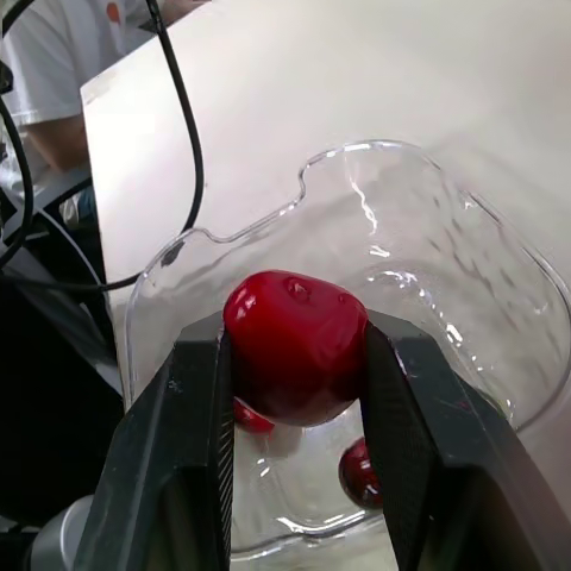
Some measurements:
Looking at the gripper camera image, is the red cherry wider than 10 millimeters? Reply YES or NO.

YES.

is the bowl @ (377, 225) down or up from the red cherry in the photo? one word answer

Up.

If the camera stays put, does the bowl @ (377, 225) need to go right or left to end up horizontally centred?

Left.

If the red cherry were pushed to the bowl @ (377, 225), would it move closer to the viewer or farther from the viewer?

Farther.

